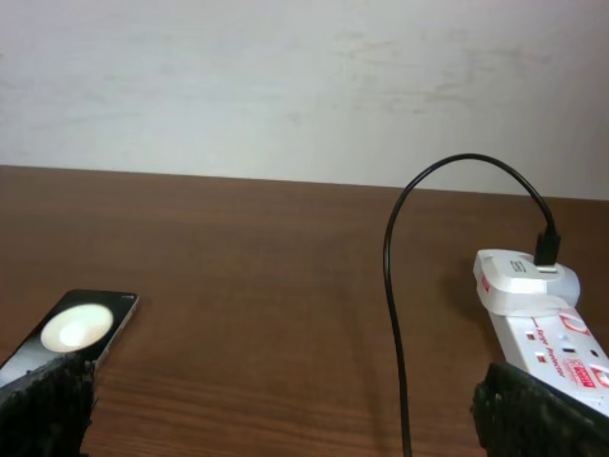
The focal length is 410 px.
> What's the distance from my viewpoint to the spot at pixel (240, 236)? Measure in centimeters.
48.8
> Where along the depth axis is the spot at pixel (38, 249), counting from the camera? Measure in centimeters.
45.3
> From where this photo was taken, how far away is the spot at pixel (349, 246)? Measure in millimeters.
472
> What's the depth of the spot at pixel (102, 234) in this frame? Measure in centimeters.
48.7
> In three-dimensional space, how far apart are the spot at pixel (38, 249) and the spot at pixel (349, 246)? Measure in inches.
13.9
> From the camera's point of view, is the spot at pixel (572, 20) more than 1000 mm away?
nope
